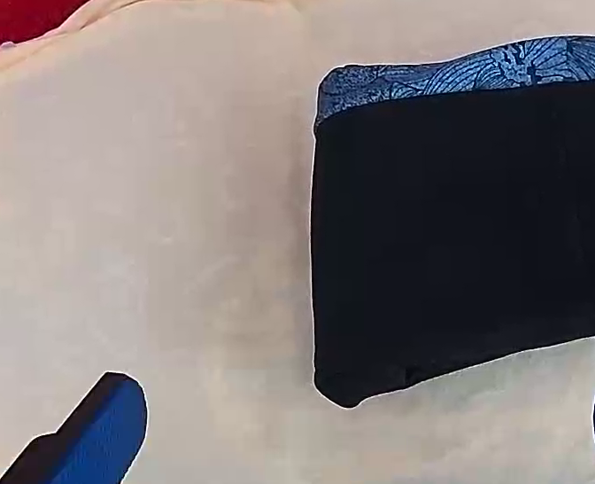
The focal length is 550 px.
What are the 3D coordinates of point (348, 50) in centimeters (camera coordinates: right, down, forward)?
(4.4, -17.2, 46.9)

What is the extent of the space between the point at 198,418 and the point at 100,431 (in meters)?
0.33

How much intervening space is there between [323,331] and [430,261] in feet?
0.26

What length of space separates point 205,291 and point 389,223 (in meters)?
0.18

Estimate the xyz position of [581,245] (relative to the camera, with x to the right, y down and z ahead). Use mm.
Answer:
(163, 3, 284)

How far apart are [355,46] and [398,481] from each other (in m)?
0.37

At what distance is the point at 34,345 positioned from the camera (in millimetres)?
460

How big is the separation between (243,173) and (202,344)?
0.476 ft

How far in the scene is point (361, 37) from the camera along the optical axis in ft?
1.54

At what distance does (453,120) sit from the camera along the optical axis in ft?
1.06

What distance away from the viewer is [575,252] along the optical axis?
28.5cm

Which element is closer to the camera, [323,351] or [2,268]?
[323,351]

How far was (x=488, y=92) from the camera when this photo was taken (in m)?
0.32

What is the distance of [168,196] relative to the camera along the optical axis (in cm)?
46.3

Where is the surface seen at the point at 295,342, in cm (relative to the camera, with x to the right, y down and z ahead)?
(-0.2, 7.5, 40.4)

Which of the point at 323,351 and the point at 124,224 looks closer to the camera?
the point at 323,351

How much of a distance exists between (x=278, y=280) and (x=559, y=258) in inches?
8.38

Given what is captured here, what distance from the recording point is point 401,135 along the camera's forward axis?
329 mm

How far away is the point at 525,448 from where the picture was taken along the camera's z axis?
1.113ft

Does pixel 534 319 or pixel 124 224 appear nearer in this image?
pixel 534 319

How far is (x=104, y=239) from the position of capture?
0.47 meters
